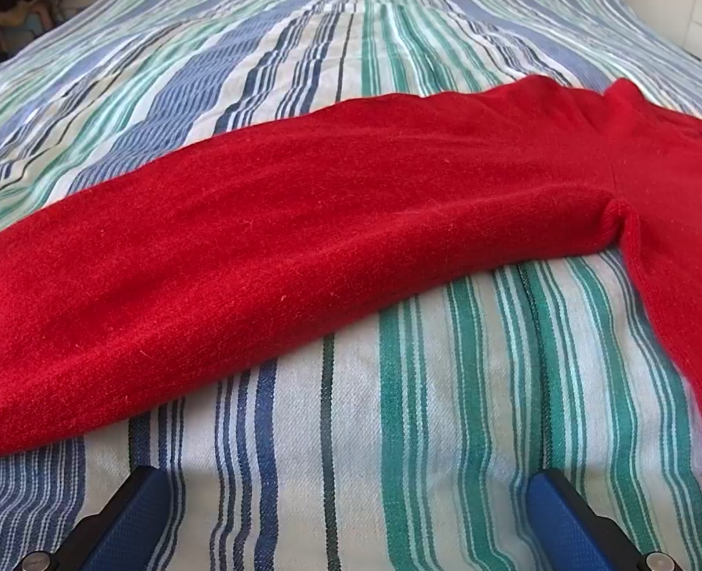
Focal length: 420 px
Operator: Need the farther of the spot at (597, 499) and the spot at (208, 35) from the camera.
(A) the spot at (597, 499)
(B) the spot at (208, 35)
Robot: B
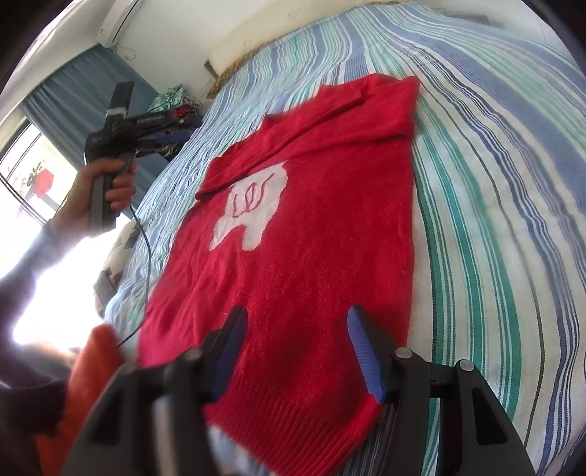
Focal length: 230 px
Operator: Need the farther of the spot at (219, 231) and the spot at (252, 297) from the camera.
(A) the spot at (219, 231)
(B) the spot at (252, 297)
Robot: A
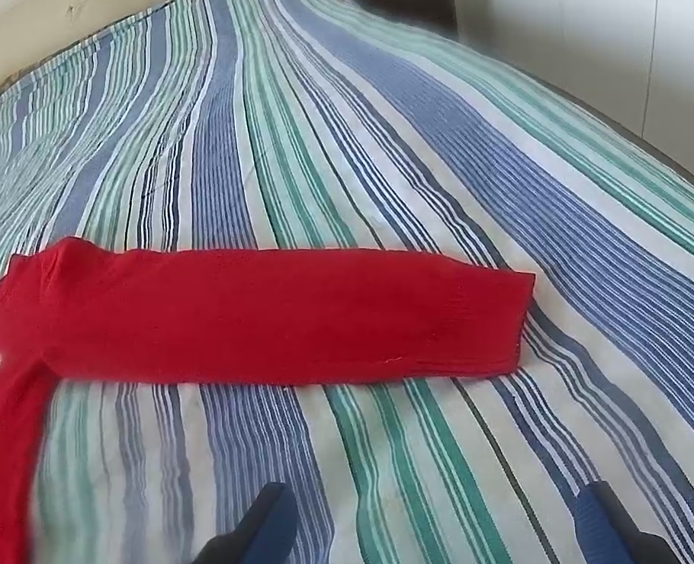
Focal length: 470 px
Operator: Need the farther of the spot at (451, 370) and the spot at (653, 499) from the camera.
(A) the spot at (451, 370)
(B) the spot at (653, 499)
Robot: A
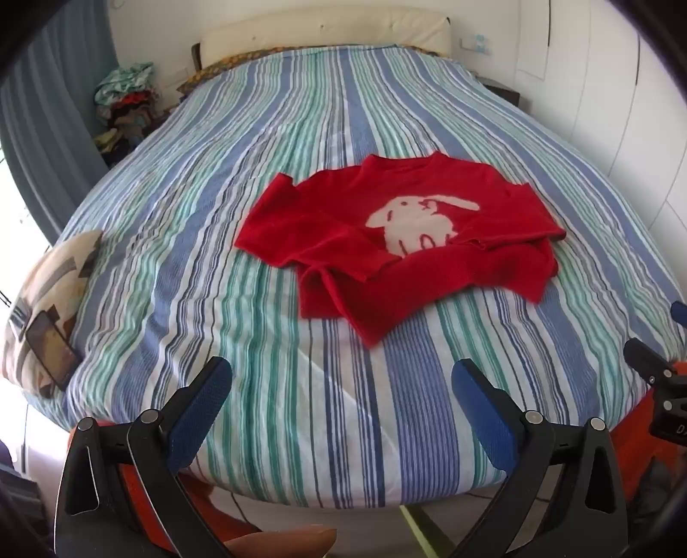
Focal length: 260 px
Operator: Need the farther of the spot at (556, 301) and the spot at (424, 83) from the camera.
(A) the spot at (556, 301)
(B) the spot at (424, 83)
Robot: B
